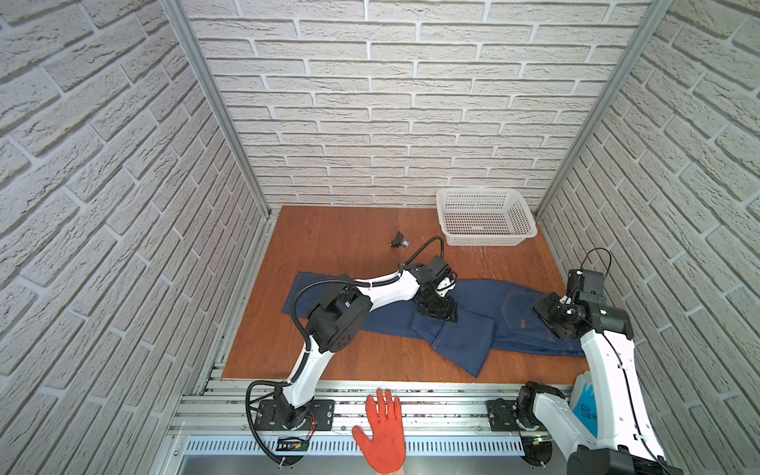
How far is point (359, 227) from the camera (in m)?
1.189
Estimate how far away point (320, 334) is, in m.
0.550
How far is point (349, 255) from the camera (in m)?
1.092
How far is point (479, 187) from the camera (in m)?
1.200
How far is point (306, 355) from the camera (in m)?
0.573
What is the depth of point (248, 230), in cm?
114.4
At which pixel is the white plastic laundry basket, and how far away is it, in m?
(466, 216), 1.234 m
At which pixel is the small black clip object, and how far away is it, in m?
(398, 241), 1.121 m
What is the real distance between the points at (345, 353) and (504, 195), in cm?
89.0
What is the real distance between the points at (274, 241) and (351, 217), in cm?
32.5
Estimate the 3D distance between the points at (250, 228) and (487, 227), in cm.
97.1
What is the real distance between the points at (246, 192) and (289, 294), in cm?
45.5
